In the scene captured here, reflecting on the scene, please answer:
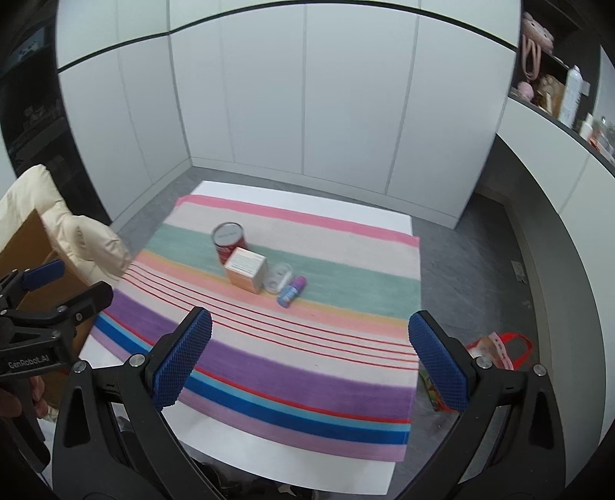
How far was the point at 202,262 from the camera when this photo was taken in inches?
16.13

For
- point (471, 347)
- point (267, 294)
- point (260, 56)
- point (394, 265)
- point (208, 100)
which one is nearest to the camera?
point (267, 294)

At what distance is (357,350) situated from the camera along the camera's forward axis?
31.2 cm

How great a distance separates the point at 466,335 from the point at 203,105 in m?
1.82

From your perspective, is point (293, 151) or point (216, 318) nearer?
point (216, 318)

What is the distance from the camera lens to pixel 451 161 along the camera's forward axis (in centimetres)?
91.9

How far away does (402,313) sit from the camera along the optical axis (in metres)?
0.35

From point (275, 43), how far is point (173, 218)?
0.94m

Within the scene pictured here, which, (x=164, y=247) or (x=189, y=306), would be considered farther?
(x=164, y=247)

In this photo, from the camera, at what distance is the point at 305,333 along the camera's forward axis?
330 millimetres

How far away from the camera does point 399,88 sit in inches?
31.16

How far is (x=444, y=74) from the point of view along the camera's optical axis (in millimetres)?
661

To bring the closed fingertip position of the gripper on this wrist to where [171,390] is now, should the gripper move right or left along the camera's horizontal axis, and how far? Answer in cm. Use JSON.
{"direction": "left", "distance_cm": 5.1}

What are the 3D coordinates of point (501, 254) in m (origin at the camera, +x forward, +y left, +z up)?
(1.046, -1.130, -0.069)

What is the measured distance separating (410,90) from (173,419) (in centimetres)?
121.5

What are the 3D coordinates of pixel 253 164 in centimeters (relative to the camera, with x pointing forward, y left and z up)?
(137.9, 33.9, 47.9)

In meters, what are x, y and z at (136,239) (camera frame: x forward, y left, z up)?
(1.060, 0.958, 0.015)

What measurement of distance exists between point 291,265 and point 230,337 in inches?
6.32

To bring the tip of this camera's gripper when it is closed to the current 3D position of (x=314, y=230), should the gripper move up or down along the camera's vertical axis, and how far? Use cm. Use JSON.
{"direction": "up", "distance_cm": 6.1}

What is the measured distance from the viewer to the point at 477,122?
73.4cm

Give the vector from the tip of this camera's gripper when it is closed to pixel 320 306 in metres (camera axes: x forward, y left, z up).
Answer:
(0.232, -0.017, -0.063)

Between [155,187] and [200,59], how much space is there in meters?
0.86

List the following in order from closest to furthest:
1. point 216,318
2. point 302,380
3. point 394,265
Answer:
point 302,380
point 216,318
point 394,265

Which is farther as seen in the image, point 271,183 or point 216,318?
point 271,183

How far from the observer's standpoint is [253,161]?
136.1 centimetres

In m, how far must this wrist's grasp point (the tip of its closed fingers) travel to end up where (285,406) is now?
0.22

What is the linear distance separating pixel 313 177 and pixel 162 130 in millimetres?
1037
